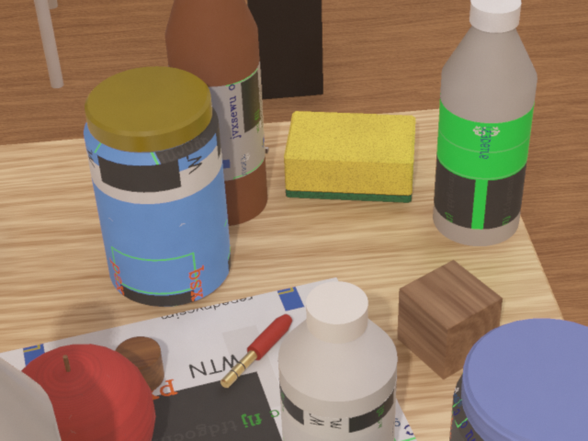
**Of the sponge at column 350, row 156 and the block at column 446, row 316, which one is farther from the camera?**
Looks like the sponge.

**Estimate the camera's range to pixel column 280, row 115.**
About 233.7 cm.

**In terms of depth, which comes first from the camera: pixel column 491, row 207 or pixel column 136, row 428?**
It looks like pixel column 136, row 428 is nearer.

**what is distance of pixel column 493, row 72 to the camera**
Roughly 66.8 cm from the viewpoint.

